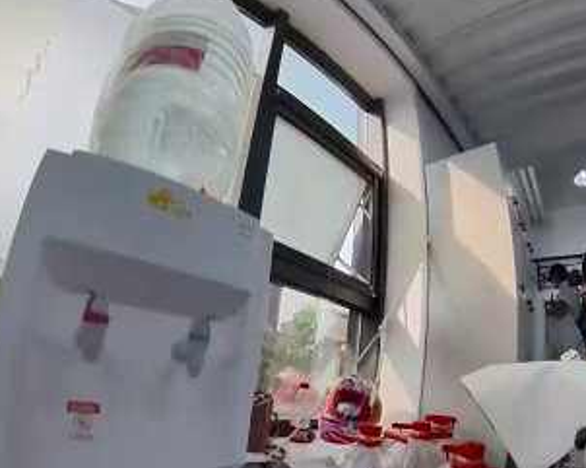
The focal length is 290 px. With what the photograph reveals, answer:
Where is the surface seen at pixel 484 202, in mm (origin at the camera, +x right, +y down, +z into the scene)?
(920, -192, 1354)

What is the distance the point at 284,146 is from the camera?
4.750ft

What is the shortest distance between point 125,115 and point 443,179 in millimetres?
1595

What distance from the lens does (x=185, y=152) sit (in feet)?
1.345

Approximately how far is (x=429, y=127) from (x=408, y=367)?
1.649 m

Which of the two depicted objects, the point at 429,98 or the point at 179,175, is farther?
the point at 429,98

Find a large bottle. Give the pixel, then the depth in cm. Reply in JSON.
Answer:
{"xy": [189, 74], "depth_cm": 43.2}

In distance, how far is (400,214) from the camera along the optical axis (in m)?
1.709

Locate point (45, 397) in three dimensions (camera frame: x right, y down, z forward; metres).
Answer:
(-0.240, 0.141, 0.193)

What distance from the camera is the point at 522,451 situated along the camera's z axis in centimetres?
40.7

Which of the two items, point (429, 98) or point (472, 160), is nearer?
point (472, 160)

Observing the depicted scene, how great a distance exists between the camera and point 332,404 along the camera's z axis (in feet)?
3.343

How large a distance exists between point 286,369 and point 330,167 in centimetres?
109.8

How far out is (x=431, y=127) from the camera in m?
2.092

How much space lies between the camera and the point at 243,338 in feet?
1.126

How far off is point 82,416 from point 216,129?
42.9 centimetres

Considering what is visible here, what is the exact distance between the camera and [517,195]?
1.419 m
